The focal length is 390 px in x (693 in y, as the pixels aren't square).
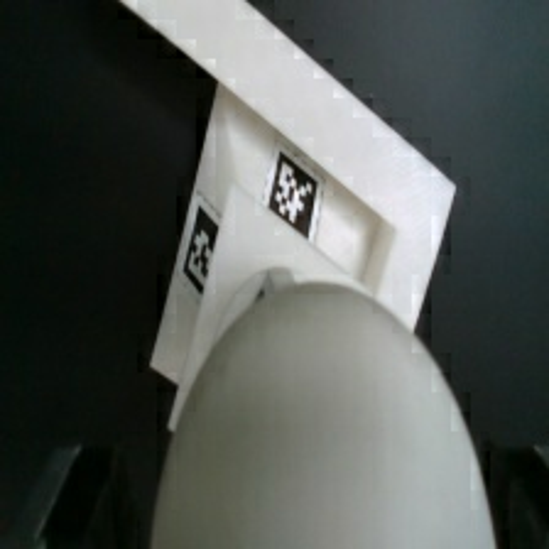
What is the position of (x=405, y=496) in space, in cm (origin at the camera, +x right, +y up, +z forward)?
(1.9, -1.9, 5.7)

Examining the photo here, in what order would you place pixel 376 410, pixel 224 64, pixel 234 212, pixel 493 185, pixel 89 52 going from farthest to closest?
pixel 493 185 > pixel 89 52 > pixel 224 64 > pixel 234 212 > pixel 376 410

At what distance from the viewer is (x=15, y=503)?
0.675ft

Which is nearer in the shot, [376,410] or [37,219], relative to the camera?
[376,410]

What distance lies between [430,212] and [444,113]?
0.042 metres

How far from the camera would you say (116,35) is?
180 mm

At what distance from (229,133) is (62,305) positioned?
97mm

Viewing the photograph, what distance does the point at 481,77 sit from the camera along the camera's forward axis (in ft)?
0.640

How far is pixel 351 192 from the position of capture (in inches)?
6.58

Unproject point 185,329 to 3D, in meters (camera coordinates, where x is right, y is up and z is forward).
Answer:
(-0.046, -0.017, 0.191)

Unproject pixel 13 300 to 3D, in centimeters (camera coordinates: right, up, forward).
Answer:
(-13.1, -0.8, 19.2)

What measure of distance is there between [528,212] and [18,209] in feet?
0.848

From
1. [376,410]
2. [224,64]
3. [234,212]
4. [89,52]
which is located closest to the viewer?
[376,410]

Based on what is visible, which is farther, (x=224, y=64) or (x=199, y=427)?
(x=224, y=64)

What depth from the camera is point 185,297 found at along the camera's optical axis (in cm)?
18.9

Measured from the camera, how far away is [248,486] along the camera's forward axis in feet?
0.199

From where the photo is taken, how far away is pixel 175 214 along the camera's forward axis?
19.2 centimetres

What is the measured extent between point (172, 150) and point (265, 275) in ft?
0.278

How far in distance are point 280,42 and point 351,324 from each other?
10.6 centimetres

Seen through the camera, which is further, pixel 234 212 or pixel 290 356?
pixel 234 212

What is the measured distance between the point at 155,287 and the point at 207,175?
4.4 centimetres

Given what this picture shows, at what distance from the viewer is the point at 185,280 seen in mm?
187

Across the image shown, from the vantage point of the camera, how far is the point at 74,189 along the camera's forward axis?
18.7 centimetres
